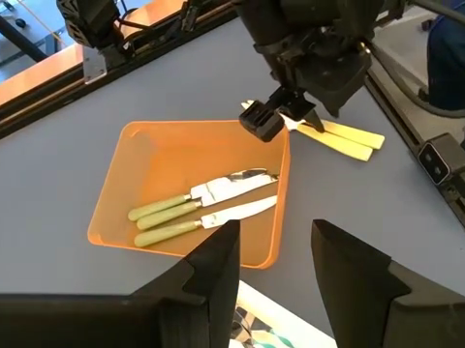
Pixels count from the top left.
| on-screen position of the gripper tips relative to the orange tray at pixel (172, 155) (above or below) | Below. |
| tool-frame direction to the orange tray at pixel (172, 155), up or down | Down. |
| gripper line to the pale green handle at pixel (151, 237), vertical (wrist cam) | Down 18.0 cm. |
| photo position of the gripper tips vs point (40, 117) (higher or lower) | Lower. |
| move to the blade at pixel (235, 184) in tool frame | Left 2.6 cm, then down 10.8 cm, then forward 32.4 cm. |
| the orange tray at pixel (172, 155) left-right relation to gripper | Left. |
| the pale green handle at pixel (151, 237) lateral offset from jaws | Left 14.7 cm. |
